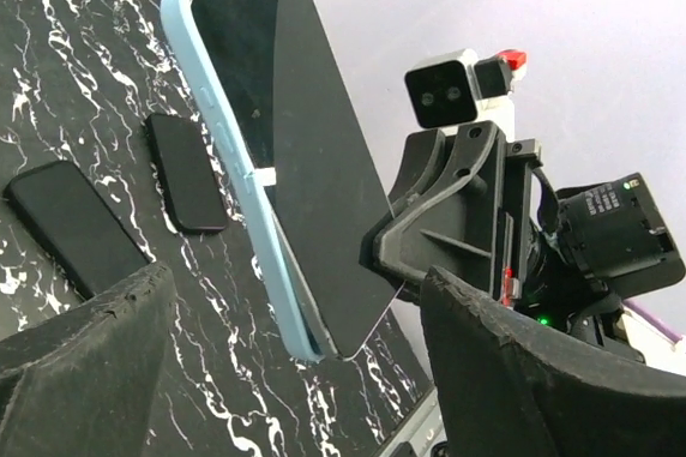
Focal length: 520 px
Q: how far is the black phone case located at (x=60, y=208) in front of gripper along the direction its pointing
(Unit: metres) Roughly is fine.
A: It's 0.21 m.
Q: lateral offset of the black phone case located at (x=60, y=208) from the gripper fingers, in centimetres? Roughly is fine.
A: 21 cm left, more or less.
